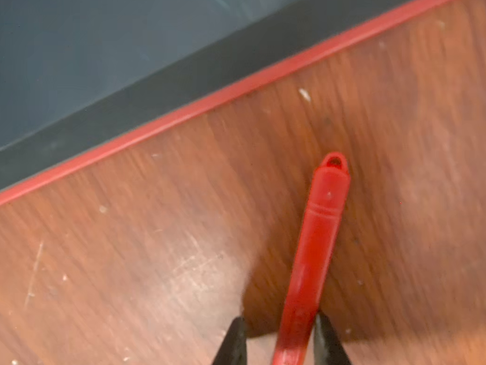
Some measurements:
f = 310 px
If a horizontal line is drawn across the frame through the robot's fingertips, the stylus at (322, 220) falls above it.
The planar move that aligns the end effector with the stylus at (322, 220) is 8 mm to the right and 41 mm up.
